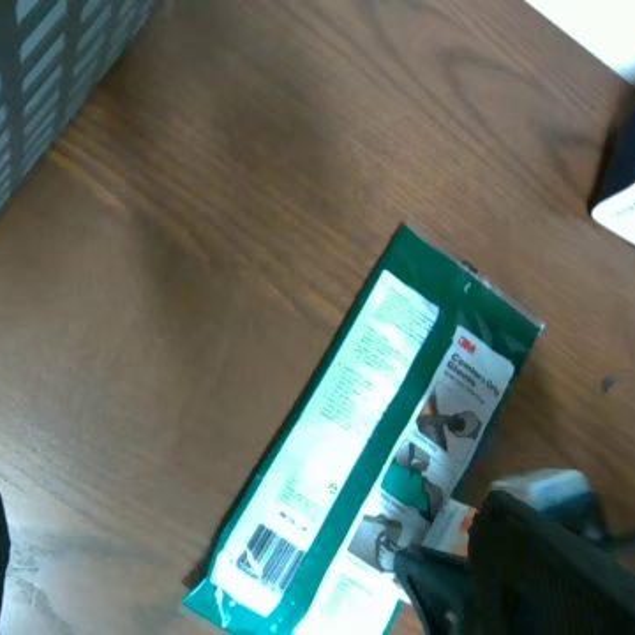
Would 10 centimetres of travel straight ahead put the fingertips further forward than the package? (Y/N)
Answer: N
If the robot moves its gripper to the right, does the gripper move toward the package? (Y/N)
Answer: Y
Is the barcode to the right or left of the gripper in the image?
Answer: right
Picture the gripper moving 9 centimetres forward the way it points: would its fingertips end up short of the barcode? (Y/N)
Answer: Y
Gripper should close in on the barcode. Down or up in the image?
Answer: down
